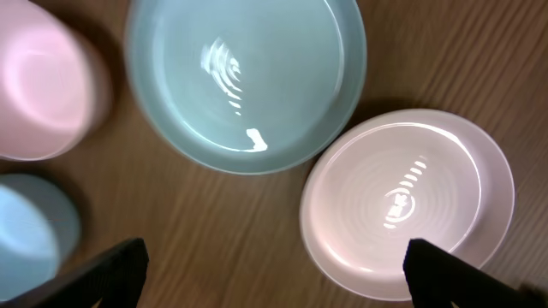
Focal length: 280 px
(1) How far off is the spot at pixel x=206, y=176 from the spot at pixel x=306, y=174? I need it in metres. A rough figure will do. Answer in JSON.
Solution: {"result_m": 0.10}
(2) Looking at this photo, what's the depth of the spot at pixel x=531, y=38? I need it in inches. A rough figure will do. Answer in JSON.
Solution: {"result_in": 9}
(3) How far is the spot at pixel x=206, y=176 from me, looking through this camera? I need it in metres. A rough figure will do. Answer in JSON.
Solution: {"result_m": 0.27}
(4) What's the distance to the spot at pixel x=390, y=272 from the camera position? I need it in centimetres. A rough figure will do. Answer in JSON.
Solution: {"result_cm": 29}
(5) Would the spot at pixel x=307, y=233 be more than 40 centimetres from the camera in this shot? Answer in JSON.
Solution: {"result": false}
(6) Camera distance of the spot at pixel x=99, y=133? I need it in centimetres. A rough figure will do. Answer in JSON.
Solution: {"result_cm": 26}
